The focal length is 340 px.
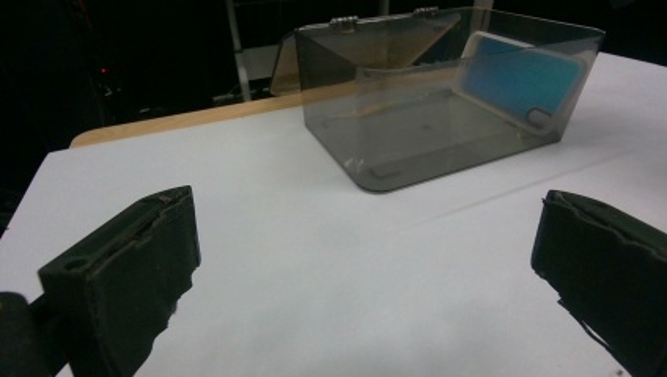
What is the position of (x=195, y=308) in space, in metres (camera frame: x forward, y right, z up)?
(0.192, -0.077, -0.068)

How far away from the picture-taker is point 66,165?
32.5cm

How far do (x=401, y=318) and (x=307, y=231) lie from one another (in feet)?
0.29

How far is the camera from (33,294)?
20.3cm

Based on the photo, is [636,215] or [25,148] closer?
[636,215]

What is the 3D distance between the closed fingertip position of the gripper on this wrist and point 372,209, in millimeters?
146

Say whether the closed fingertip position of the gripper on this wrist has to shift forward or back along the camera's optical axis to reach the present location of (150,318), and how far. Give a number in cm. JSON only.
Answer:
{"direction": "back", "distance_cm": 4.5}

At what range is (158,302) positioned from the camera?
70 millimetres

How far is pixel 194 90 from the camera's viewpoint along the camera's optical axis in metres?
1.58

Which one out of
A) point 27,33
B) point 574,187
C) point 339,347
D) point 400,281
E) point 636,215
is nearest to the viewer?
point 339,347

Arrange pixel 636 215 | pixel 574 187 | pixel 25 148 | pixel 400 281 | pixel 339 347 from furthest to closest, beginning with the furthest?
pixel 25 148
pixel 574 187
pixel 636 215
pixel 400 281
pixel 339 347

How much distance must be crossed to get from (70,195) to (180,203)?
0.908 feet

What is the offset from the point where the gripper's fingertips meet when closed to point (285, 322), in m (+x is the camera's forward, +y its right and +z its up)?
(0.070, -0.036, -0.066)

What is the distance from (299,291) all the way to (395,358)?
0.06 metres

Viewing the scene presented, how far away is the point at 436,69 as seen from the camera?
226 mm

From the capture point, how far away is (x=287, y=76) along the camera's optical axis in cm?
42.9

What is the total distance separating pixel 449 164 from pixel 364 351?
0.563 feet

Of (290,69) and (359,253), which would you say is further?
(290,69)

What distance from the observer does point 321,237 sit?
0.23m

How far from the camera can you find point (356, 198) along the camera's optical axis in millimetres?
268

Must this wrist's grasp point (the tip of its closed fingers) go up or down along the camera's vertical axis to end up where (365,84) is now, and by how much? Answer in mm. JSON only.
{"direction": "up", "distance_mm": 75}

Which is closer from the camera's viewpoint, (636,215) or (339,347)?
(339,347)

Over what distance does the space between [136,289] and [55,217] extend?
267 mm

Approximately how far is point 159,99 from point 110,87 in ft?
0.72

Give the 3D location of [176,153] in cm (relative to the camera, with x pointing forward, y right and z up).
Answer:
(33.7, -15.4, 3.5)

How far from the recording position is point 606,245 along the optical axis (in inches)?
2.70

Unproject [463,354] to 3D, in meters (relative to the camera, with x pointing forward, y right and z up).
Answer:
(0.165, 0.064, -0.081)
